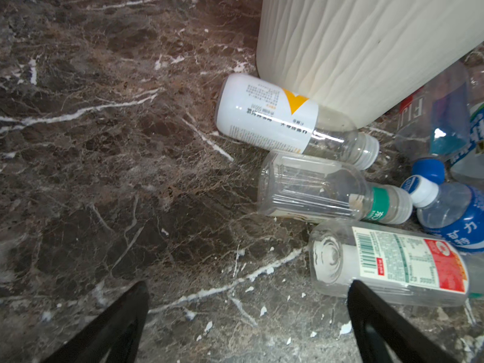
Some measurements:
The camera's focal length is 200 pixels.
(1) Tell the distance of the fingers tips to the white-labelled bottle at (273, 119). Answer in metres. A rough figure will do. Use a full sentence.
Solution: The distance separating the white-labelled bottle at (273, 119) from the fingertips is 0.16 meters.
(2) lateral/vertical alignment correction for the blue-labelled bottle at (432, 134)
Answer in metres. A rough figure will do. Use a full sentence.
Solution: Pointing the fingers straight at the blue-labelled bottle at (432, 134) calls for a shift of 0.23 meters to the right and 0.02 meters up.
(3) If we only count the gripper's forward direction, how far is the blue-labelled bottle at (432, 134) from the fingertips? Answer in metres. A rough figure will do. Use a full sentence.
Solution: The forward offset of the blue-labelled bottle at (432, 134) from the gripper's fingertips along the tool axis is 0.18 meters.
(4) how far left or right do the fingers have to go to be in line with the white bottle at (408, 265)
Answer in metres. A rough figure will do. Use a full sentence.
Solution: Measured left/right from the fingertips, the white bottle at (408, 265) sits 0.14 meters to the right.
(5) In the direction the gripper is pointing, how far off is the white bottle at (408, 265)? Answer in metres. A rough figure will do. Use a full sentence.
Solution: Only counting the approach direction, the white bottle at (408, 265) is forward of the fingertip plane by 0.06 meters.
